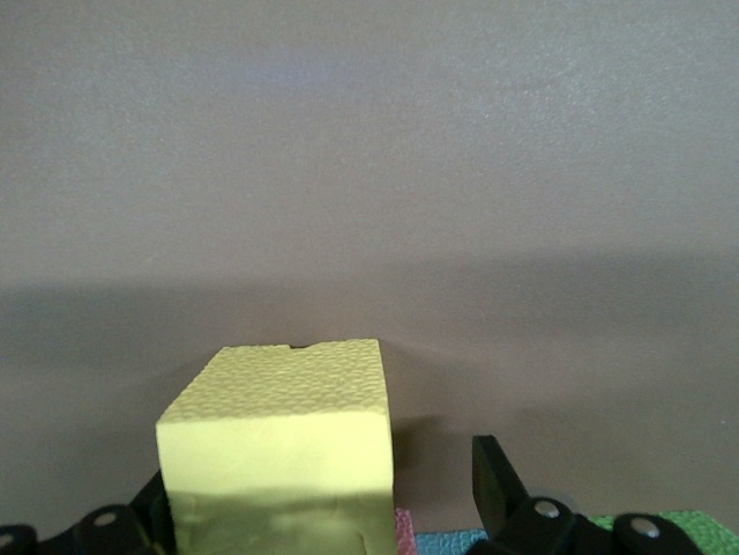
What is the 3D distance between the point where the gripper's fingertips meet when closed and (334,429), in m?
0.058

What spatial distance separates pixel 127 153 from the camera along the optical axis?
156 mm

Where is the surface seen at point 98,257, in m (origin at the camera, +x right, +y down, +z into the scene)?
(-0.100, -0.008, 0.162)

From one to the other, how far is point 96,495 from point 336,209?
0.150 m

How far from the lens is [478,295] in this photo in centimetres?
16.8

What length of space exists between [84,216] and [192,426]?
97 millimetres

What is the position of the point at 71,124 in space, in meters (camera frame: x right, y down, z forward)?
(-0.104, -0.054, 0.153)

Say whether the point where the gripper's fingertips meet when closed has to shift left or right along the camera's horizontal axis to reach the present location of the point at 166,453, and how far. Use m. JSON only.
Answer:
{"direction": "left", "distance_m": 0.040}

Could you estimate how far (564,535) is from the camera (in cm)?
9.4

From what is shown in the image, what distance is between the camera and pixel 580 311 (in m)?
0.171

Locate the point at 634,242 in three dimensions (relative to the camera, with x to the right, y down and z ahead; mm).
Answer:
(99, -14, 167)

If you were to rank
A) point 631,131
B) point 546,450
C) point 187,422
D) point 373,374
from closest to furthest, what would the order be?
1. point 187,422
2. point 373,374
3. point 631,131
4. point 546,450

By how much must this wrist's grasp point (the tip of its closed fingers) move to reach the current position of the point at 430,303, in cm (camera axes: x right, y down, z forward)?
(3.3, -5.1, 0.5)

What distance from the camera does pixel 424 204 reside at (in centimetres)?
16.2

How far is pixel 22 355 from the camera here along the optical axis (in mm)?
167

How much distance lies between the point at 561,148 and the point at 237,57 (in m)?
0.118

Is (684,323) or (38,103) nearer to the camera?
(38,103)

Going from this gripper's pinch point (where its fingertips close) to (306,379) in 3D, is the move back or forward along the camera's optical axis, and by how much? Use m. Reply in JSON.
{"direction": "back", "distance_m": 0.030}

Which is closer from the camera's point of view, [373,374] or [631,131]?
[373,374]

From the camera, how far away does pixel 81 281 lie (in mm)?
163

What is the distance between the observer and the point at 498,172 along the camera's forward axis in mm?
161

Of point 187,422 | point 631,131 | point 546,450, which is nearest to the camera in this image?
point 187,422

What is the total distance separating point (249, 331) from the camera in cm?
16.8

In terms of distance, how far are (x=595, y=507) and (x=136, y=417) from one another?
0.190 m

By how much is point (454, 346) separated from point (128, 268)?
4.91 inches

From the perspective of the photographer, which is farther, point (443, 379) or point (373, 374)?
point (443, 379)

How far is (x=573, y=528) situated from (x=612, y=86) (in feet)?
0.468
